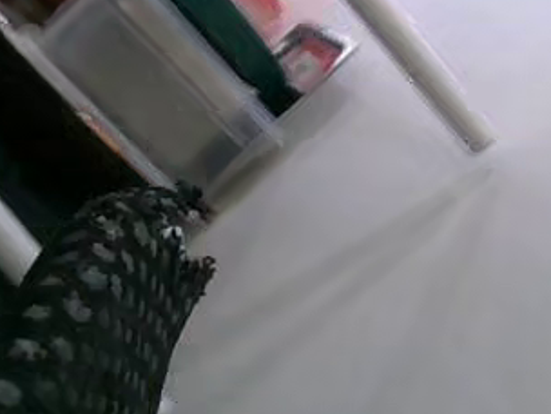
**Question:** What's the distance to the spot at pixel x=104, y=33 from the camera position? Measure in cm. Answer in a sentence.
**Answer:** The spot at pixel x=104, y=33 has a depth from the camera of 85.7 cm.

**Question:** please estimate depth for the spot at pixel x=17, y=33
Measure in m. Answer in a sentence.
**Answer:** The camera is separated from the spot at pixel x=17, y=33 by 0.858 m.

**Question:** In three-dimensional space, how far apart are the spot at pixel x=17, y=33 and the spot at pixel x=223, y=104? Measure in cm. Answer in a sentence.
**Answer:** Between the spot at pixel x=17, y=33 and the spot at pixel x=223, y=104, the distance is 24.5 cm.

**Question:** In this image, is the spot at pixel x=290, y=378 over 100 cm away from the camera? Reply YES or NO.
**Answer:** NO

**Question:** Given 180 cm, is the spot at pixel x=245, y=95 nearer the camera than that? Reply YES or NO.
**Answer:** YES

